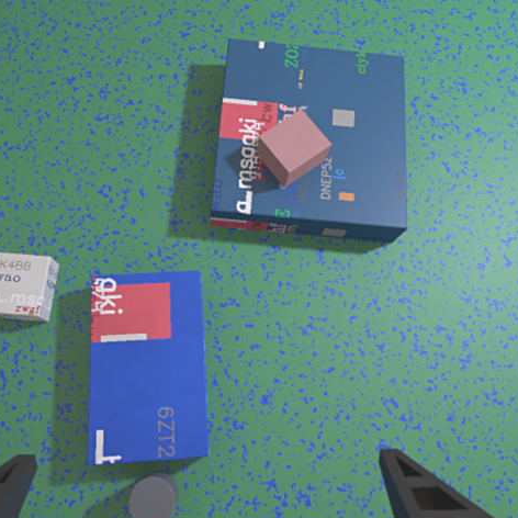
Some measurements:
How far is it from the fingertips to the box seen at 345,114? In mm, please.
Answer: The box seen at 345,114 is 330 millimetres away.
Please tell me how far I should go up or down in the end effector's frame to center on the block seen at 292,147. In mm, please.
Answer: Move 27 millimetres up.
If I want the jaws centered on the cylinder vertically in the wrist view, how far up or down do I go? In mm, please.
Answer: Should be 164 millimetres down.
sideways + vertical offset from gripper axis to point 108,517
In mm, please.
Answer: Roughly 81 millimetres to the left and 196 millimetres down.
In the wrist view, how should the gripper be shifted to sit in line with point 500,117? In mm, please.
Answer: Shift 239 millimetres to the right and 36 millimetres up.
gripper pushed 100 millimetres where it points... still short of the block seen at 292,147? Answer yes or no.
Answer: yes
which one closer to gripper, point 232,291 or the box seen at 147,369?
Answer: Nearer: the box seen at 147,369
